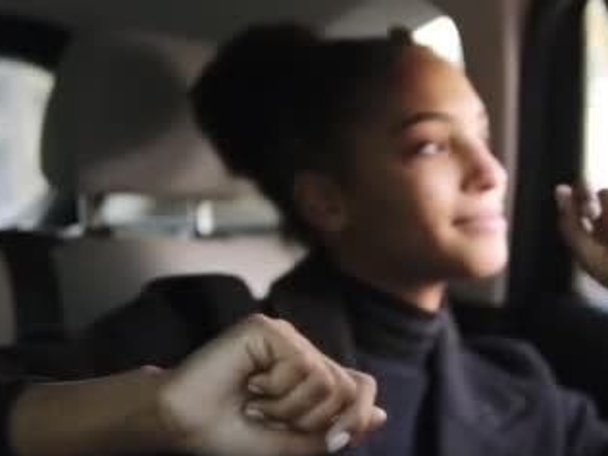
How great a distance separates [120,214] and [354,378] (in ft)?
3.58

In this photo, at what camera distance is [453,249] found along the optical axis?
4.22 feet

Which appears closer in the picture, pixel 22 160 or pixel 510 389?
pixel 510 389

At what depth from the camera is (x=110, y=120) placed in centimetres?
182

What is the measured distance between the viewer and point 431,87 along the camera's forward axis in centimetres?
137

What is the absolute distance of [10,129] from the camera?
2.19 metres

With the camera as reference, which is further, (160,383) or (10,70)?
(10,70)

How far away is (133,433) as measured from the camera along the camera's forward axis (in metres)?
0.95

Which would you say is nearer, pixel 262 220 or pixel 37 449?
pixel 37 449

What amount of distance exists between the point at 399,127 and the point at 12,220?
3.29 ft

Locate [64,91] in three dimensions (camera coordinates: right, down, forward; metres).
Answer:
(-0.35, -0.20, 1.85)

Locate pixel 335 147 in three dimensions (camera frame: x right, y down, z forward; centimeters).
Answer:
(3, -9, 138)

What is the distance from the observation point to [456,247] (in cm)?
129

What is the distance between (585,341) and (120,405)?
93 cm

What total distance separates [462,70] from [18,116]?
38.3 inches

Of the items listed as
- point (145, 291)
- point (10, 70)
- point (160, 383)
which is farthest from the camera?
point (10, 70)

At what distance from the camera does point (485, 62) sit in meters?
1.72

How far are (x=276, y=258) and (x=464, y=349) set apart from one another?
51 centimetres

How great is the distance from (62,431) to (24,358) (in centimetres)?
20

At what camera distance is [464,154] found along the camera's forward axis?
1.33 metres

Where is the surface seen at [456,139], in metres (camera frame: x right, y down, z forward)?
(0.16, -0.09, 1.35)

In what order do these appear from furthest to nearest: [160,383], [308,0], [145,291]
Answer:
[308,0] > [145,291] > [160,383]

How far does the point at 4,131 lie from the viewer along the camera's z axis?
2190 millimetres
